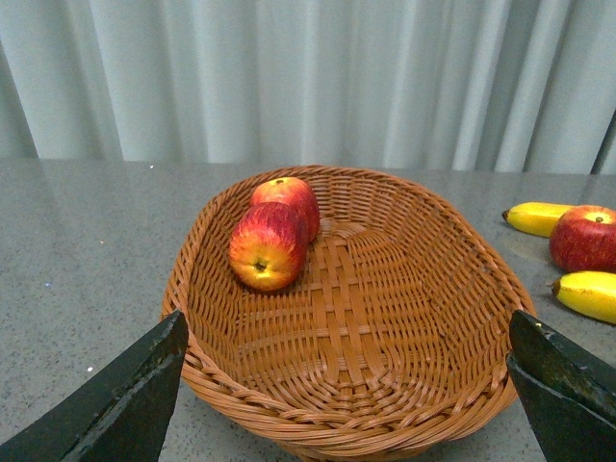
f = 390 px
Suppose the banana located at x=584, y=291 gets towed away from the red apple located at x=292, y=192. Which side of the banana is at the back, right or left?
left
Suppose the picture is mirrored left-to-right. Is the red apple then to the right or left of the banana?
right
With a gradient filter shading the lower part of the frame, which of the red apple or the banana receives heavier shading?
the banana
Scanning this photo from top to bottom, which of the red apple or the banana do you reach last?
the banana
